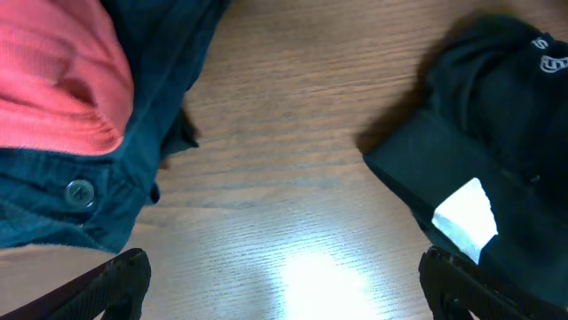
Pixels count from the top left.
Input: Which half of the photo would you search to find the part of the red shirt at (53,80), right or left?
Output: left
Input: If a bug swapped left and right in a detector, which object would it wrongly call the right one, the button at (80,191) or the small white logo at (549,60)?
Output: the button
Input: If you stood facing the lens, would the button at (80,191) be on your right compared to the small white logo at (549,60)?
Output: yes
